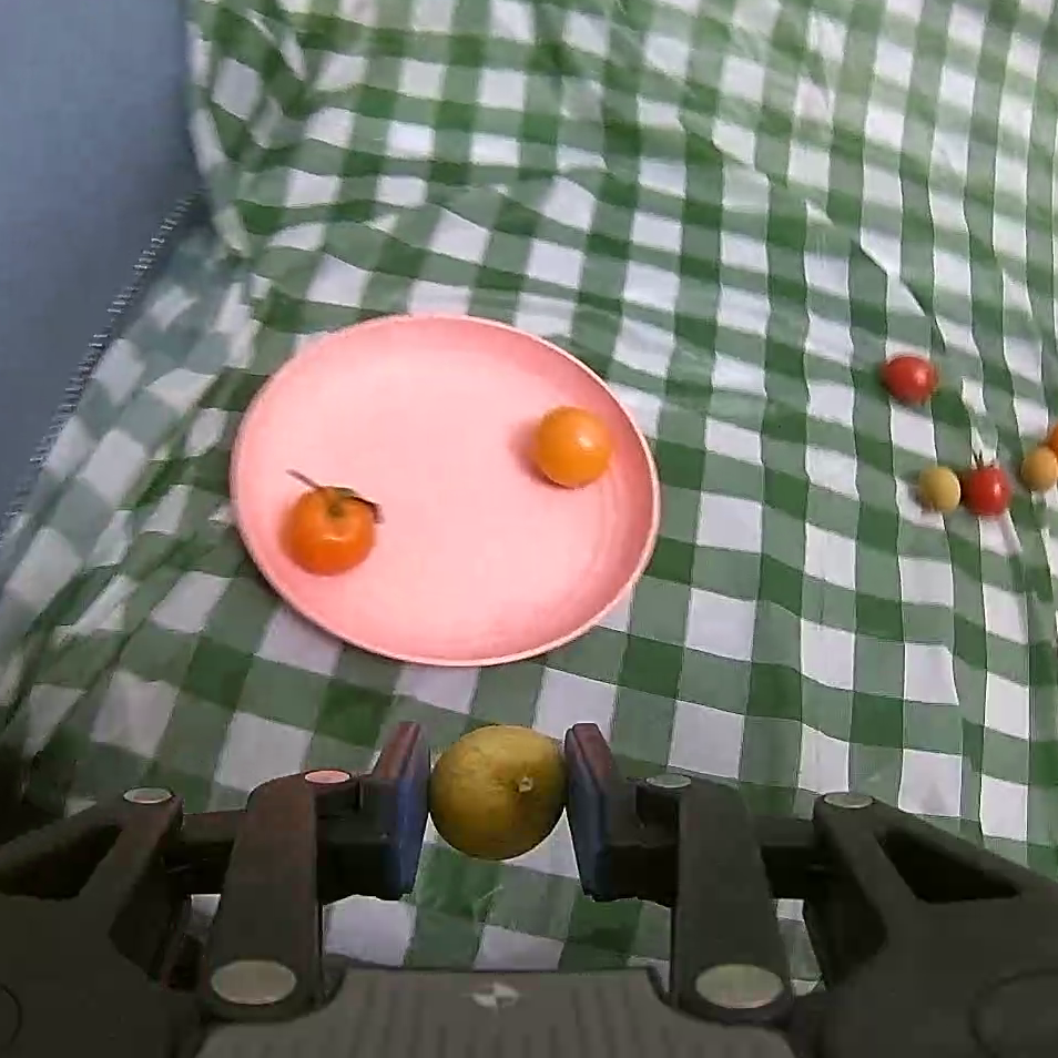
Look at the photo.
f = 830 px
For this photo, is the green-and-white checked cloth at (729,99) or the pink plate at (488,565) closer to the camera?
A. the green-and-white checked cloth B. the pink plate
B
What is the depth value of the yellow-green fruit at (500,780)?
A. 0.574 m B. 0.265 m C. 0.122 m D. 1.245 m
C
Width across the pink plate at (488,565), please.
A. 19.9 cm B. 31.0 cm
A
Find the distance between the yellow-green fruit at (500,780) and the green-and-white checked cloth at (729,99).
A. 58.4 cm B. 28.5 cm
A
